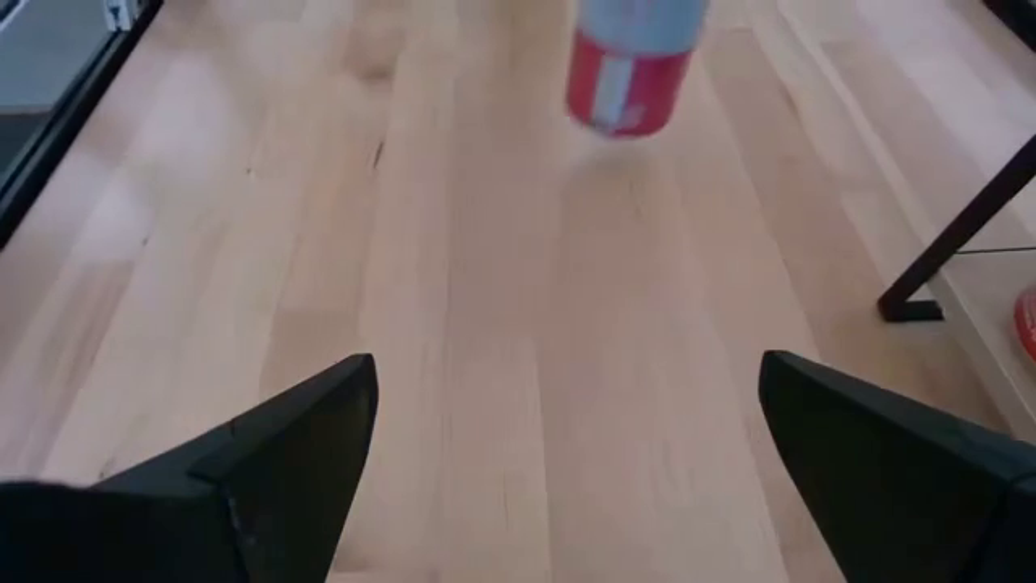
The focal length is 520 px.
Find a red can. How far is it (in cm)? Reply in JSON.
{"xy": [638, 34], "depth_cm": 25.8}
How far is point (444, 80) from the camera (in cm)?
38.9
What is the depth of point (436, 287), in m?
0.284
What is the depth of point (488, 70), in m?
0.393
